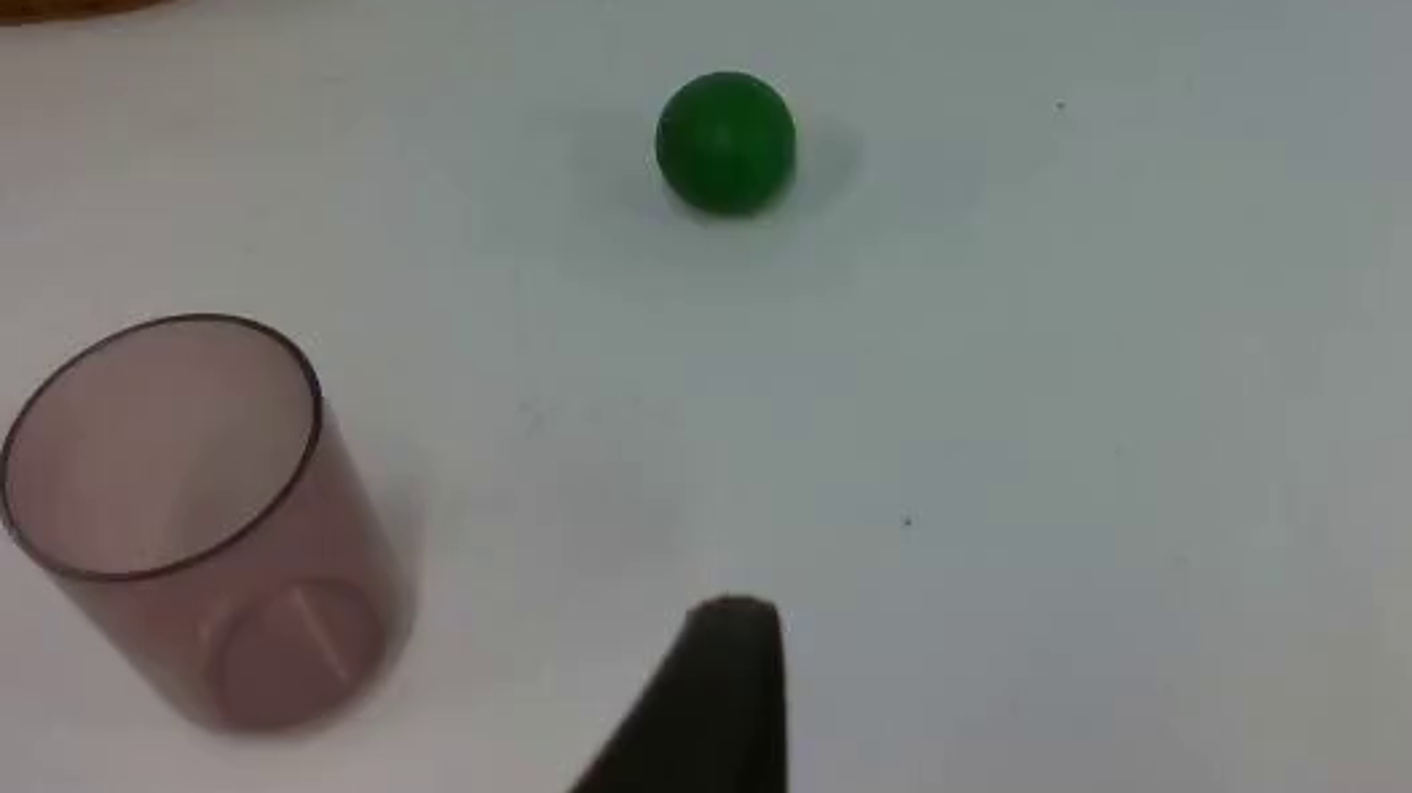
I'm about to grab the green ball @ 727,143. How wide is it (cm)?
4 cm
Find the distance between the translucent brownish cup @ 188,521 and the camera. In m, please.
0.41 m
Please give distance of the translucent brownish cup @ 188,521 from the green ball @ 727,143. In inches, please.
7 in
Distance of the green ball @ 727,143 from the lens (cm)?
51 cm
